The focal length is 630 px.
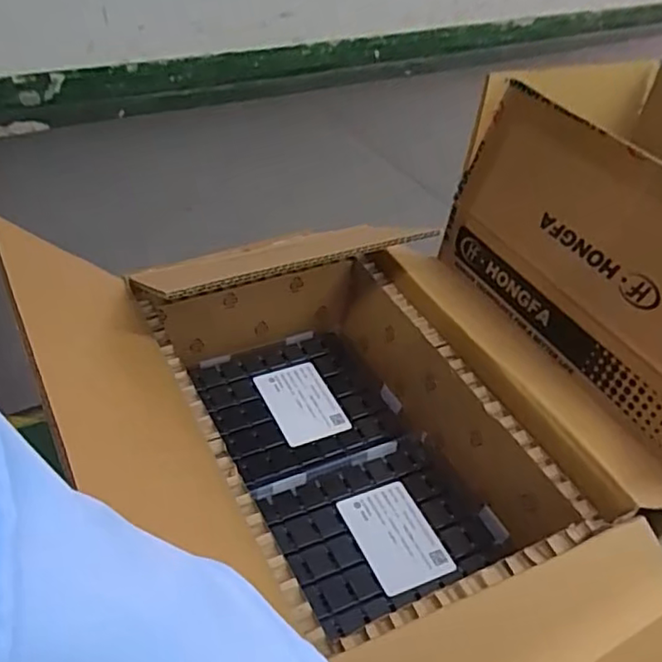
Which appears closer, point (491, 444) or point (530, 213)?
point (491, 444)

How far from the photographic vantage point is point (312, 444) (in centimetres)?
61.8

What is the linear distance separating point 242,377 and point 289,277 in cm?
11.9

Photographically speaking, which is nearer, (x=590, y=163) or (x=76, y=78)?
(x=590, y=163)

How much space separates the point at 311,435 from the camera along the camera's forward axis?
0.626 metres

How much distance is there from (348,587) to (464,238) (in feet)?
1.437

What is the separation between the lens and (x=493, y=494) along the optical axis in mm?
583

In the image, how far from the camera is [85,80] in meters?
2.541

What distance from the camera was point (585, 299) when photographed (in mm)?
626

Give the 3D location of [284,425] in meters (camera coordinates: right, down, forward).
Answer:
(-0.047, 0.098, 0.630)

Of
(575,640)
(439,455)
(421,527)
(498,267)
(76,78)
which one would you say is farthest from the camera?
(76,78)

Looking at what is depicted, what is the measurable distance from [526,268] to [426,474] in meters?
0.246

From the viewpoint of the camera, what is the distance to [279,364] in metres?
0.702

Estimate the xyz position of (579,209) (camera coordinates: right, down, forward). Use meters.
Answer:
(0.236, -0.112, 0.630)

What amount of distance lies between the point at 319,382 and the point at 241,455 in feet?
0.441

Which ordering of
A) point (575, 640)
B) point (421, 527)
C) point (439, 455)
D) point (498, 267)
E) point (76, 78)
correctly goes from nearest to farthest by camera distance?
1. point (575, 640)
2. point (421, 527)
3. point (439, 455)
4. point (498, 267)
5. point (76, 78)

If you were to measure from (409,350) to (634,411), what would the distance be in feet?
0.715

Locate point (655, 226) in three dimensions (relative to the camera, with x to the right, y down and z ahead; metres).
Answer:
(0.277, -0.087, 0.568)

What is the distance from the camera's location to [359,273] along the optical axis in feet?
2.315

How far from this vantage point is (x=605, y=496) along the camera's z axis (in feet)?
1.565

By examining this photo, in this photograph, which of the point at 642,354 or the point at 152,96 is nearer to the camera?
the point at 642,354

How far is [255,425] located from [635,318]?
367mm

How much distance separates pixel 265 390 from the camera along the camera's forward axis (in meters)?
0.665
